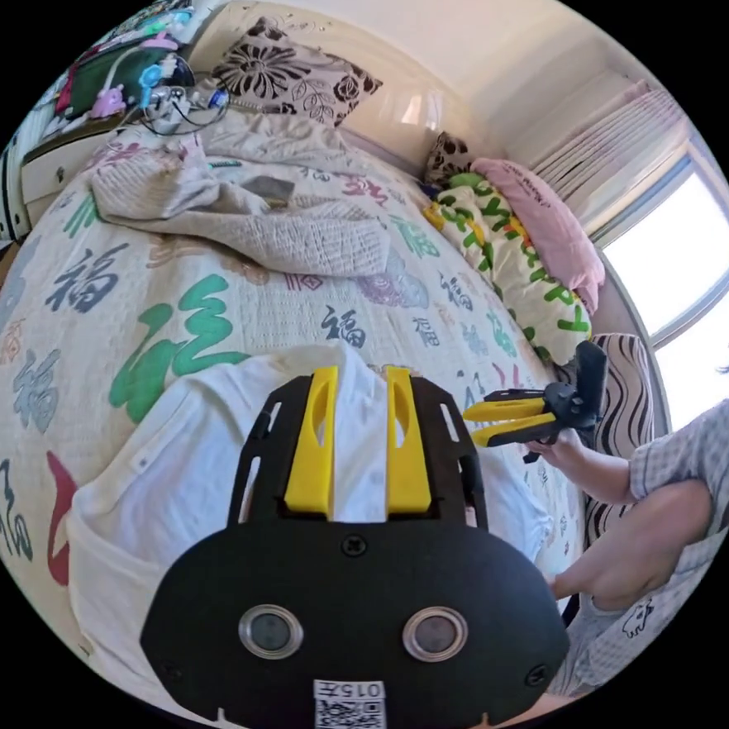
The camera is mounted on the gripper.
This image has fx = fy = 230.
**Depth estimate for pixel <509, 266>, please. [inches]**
33.5 inches

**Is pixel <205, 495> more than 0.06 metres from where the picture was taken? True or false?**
true

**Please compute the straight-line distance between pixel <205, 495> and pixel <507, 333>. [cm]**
88.1 centimetres

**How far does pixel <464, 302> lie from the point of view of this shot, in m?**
0.604 metres

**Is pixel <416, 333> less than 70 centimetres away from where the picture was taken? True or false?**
true

